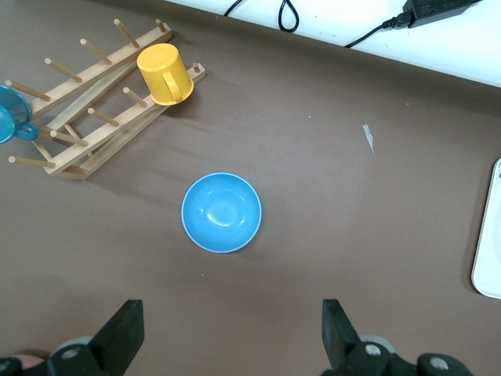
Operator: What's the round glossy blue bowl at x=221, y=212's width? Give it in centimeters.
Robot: 13.7 cm.
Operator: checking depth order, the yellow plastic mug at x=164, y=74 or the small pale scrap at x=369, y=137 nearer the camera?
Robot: The yellow plastic mug.
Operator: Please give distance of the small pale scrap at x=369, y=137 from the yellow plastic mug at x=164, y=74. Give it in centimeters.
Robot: 37.1 cm.
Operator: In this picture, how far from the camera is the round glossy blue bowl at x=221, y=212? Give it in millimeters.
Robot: 547 mm.
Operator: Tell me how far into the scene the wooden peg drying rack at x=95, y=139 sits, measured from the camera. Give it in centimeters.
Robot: 48.8 cm.
